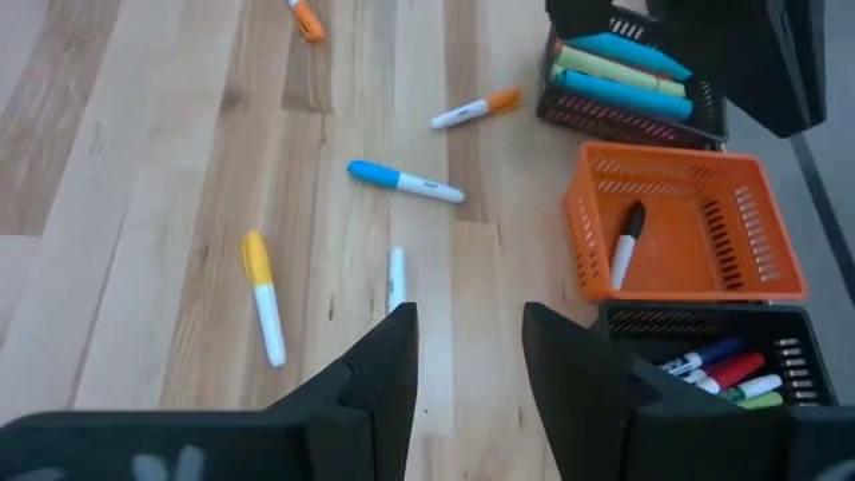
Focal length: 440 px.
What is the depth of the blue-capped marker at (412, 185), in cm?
32.2
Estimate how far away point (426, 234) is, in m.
0.32
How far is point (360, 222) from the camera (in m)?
0.31
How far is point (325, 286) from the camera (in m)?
0.29
